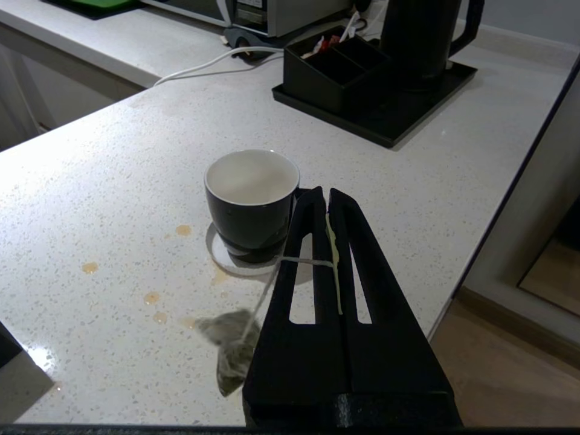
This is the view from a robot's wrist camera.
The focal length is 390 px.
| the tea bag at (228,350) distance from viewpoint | 35.2 cm |
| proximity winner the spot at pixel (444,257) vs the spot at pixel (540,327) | the spot at pixel (444,257) |
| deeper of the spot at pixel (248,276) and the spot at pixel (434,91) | the spot at pixel (434,91) |
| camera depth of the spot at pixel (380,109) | 66.5 cm |
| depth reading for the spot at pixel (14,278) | 40.1 cm |
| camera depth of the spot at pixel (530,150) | 61.7 cm |
